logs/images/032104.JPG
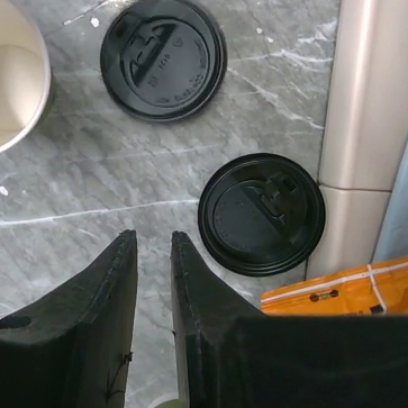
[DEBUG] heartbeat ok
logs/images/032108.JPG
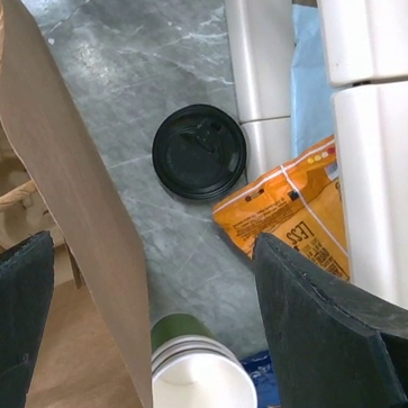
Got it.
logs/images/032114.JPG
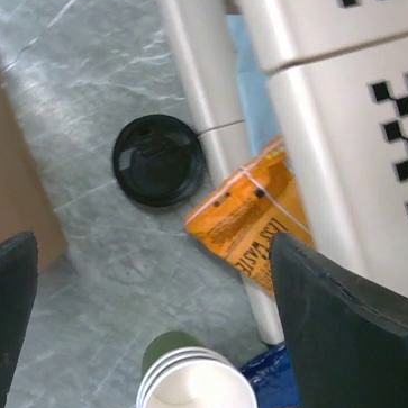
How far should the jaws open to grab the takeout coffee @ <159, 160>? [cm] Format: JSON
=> {"value_cm": 9.3}
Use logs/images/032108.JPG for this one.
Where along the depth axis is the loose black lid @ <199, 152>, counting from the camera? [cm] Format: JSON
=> {"value_cm": 44.1}
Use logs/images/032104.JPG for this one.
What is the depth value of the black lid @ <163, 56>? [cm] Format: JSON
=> {"value_cm": 31.1}
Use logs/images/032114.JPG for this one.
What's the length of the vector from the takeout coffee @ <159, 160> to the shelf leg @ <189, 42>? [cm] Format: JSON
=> {"value_cm": 12.7}
